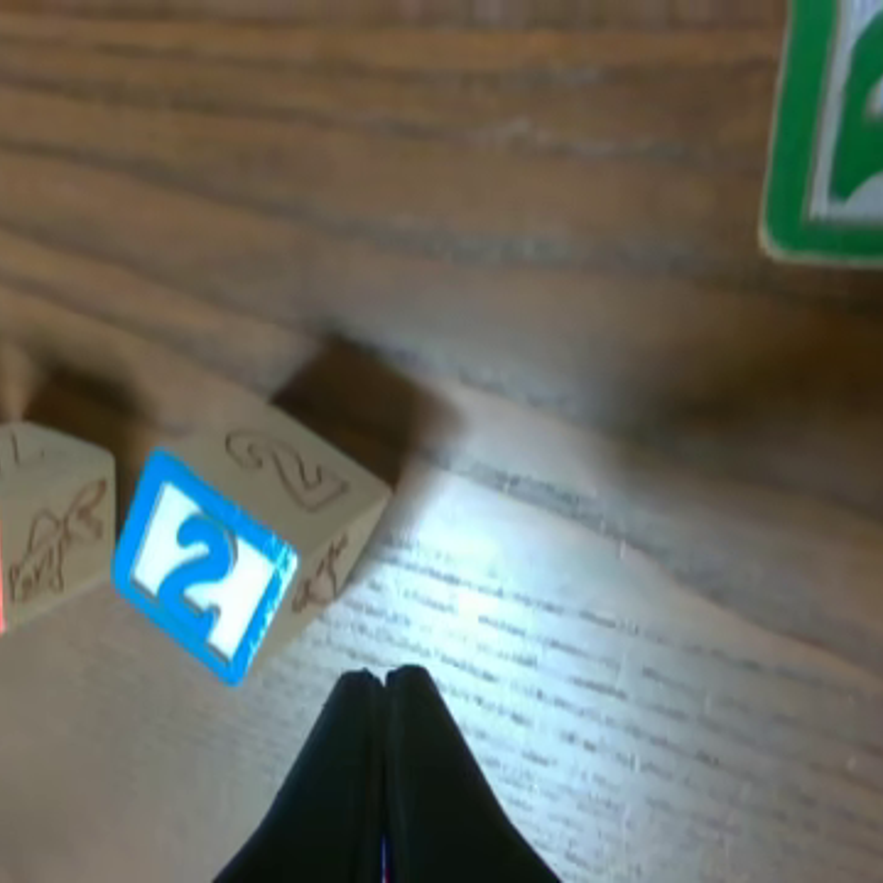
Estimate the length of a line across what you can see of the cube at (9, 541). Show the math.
Real size ≈ 4.2 cm
Edges: (1, 426), (15, 624)
Size in pixels = √((15 − 1)² + (624 − 426)²) = 198 px
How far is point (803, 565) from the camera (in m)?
0.11
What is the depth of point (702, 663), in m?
0.12
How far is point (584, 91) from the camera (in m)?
0.11
